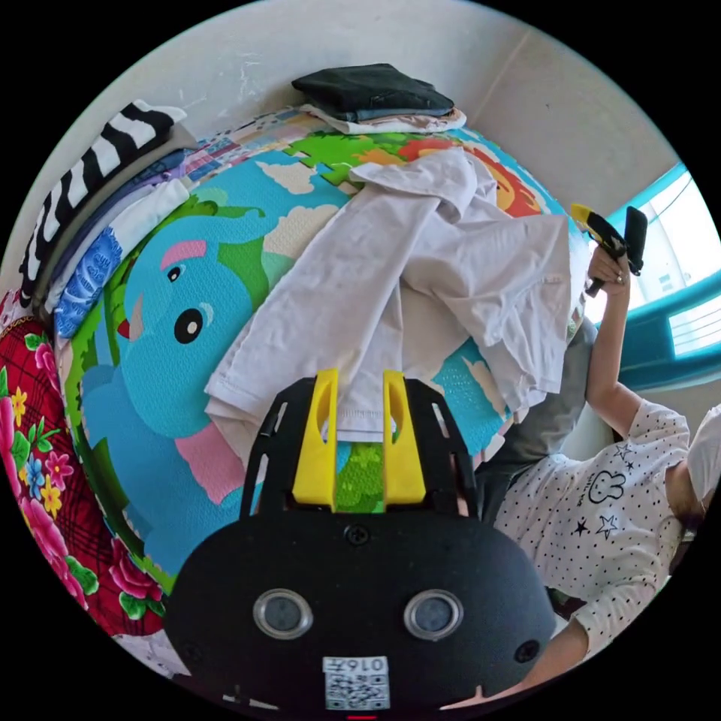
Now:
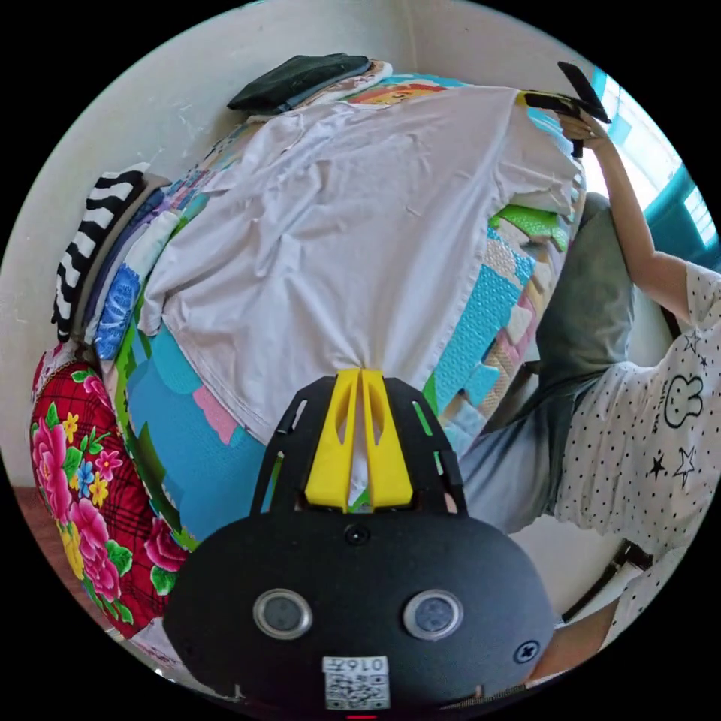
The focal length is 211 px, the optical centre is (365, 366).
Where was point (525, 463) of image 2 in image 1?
hidden
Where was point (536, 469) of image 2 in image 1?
hidden
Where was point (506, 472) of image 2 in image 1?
hidden
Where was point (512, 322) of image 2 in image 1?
[489, 447]
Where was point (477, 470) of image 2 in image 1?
hidden
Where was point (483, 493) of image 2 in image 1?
hidden
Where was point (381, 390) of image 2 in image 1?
moved
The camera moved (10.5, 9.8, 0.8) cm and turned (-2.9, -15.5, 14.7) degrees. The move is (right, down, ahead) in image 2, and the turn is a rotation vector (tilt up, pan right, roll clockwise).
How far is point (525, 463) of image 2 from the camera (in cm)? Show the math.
Match in image 1: hidden, so can't triangulate
Depth by eye ≈ 33.6 cm
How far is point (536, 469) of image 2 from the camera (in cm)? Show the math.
Match in image 1: hidden, so can't triangulate
Depth by eye ≈ 31.8 cm
